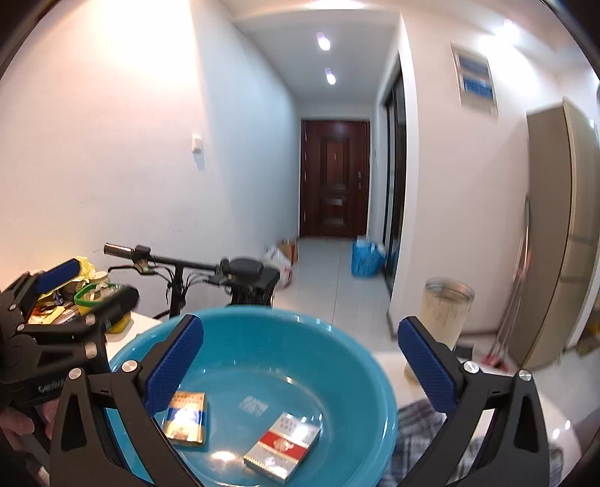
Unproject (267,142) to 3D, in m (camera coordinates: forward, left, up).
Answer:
(2.186, 0.321, 1.117)

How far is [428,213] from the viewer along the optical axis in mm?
1212

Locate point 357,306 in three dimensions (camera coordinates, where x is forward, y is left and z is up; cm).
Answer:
(193.8, -51.9, -49.5)

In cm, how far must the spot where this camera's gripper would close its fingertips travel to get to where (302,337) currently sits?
21.8

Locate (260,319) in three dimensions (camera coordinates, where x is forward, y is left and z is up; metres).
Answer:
(0.354, 0.062, -0.111)

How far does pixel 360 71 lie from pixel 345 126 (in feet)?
4.563

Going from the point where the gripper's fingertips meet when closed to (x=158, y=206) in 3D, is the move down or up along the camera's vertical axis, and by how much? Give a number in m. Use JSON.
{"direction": "up", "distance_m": 0.237}

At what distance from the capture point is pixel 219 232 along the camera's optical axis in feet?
4.925

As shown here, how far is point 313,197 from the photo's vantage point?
3.892 m

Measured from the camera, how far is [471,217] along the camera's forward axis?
1.138 m

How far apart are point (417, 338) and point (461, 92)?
164.3 cm

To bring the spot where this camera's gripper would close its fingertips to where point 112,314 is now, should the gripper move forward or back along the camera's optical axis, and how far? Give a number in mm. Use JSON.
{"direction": "back", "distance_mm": 23}

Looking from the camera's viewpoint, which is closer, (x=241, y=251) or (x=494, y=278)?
(x=494, y=278)

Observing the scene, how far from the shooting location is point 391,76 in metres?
1.617

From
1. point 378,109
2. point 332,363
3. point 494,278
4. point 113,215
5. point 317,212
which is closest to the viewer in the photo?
point 332,363

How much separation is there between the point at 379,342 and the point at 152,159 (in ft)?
5.679

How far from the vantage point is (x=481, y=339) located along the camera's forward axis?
1293 millimetres

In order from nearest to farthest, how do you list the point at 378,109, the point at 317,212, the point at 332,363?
the point at 332,363 < the point at 378,109 < the point at 317,212

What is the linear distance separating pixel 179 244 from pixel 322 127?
3.311 m

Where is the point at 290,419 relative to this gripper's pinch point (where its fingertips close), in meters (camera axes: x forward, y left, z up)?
(0.104, 0.011, -0.177)

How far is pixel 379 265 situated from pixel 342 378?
7.946ft

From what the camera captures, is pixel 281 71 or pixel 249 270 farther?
pixel 281 71

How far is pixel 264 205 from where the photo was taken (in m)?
2.292

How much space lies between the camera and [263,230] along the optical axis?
2.308 meters

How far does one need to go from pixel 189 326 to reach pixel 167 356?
22mm

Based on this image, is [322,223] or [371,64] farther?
[322,223]

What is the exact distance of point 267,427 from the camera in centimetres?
23.8
